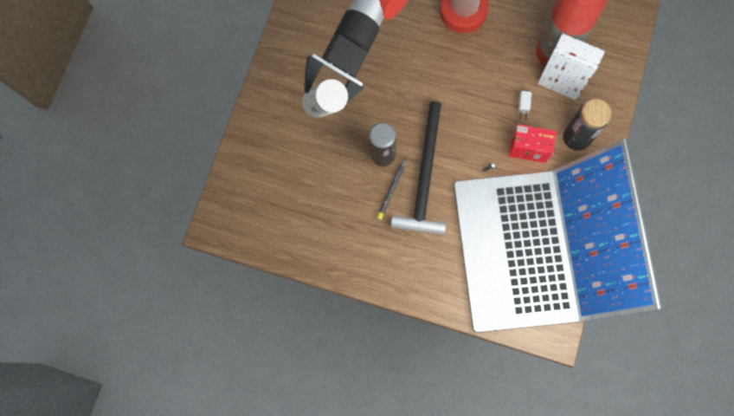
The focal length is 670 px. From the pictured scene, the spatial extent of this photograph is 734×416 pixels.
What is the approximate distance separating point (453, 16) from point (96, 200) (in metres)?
1.492

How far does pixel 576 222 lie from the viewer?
1335mm

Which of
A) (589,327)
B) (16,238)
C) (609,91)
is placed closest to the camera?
(609,91)

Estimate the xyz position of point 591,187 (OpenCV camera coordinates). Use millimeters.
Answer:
(439, -40, 1303)

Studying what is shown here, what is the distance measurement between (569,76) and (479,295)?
0.484 metres

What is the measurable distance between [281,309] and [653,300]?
1329mm

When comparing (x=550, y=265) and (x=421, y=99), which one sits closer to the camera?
(x=550, y=265)

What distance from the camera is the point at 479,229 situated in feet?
4.517

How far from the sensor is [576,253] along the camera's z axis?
4.379 ft

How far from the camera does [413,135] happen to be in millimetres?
1443

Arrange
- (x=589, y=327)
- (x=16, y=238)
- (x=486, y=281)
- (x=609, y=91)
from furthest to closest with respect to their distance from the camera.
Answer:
(x=16, y=238) → (x=589, y=327) → (x=609, y=91) → (x=486, y=281)

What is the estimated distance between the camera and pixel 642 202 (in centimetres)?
226.0

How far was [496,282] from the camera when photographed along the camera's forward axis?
1.349 m

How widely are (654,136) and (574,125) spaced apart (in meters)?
1.142

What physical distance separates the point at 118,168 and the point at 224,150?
1.079 meters

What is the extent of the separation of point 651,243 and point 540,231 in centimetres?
104.4

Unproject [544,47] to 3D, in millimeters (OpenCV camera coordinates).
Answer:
(377, -340, 1413)

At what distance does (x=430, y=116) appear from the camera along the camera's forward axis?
1427 mm

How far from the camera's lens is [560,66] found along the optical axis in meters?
1.350

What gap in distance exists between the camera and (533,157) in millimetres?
1395

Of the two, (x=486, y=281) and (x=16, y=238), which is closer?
(x=486, y=281)

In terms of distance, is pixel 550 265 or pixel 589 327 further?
pixel 589 327

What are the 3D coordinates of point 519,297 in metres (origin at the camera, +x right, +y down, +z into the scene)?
(0.307, 0.180, 1.339)
